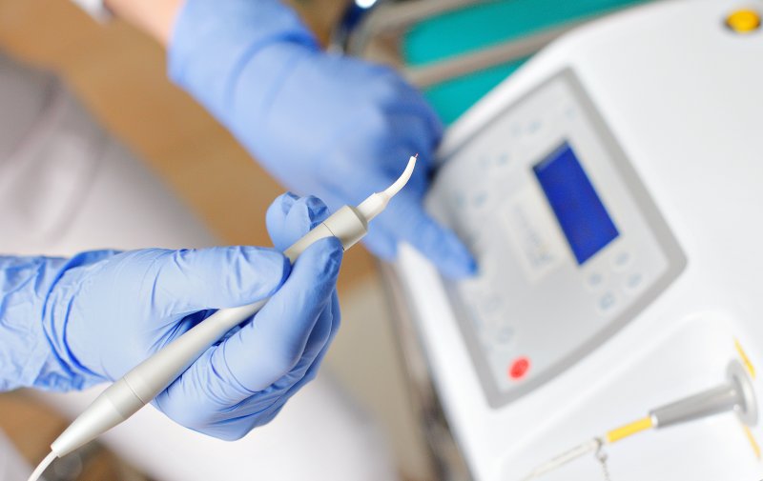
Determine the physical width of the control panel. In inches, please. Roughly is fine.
6

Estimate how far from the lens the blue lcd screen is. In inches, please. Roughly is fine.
28

